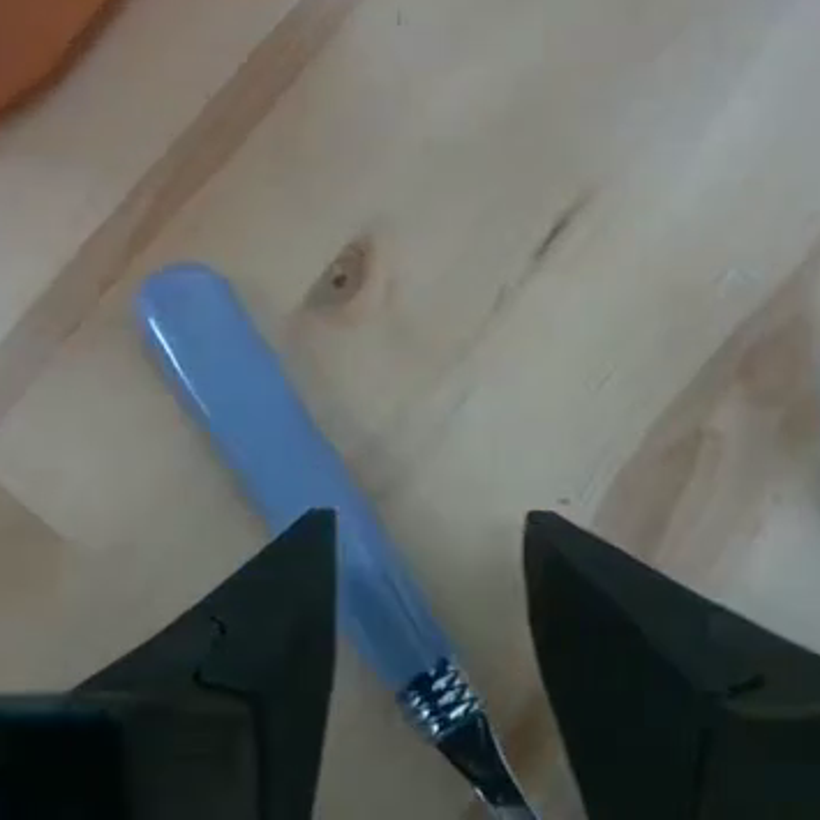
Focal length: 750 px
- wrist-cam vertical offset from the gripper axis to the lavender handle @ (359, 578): 0.9 cm down
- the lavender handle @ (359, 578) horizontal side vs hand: left
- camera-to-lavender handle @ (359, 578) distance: 11.7 cm
